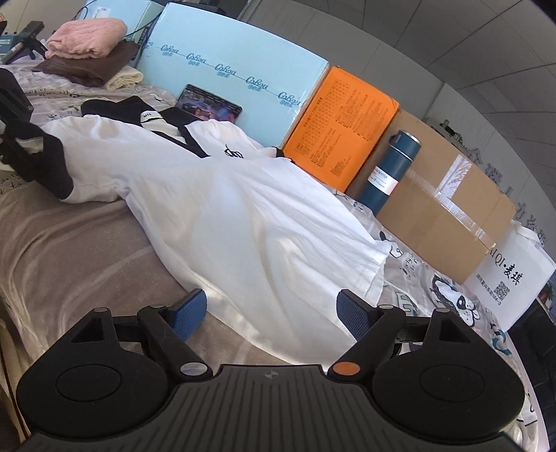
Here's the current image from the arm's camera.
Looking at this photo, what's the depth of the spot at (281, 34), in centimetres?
333.2

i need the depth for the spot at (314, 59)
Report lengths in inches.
20.1

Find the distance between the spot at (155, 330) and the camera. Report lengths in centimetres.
7.2

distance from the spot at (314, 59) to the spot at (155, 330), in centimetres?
63.4

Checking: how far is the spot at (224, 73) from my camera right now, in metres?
0.545

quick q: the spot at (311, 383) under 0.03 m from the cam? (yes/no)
no

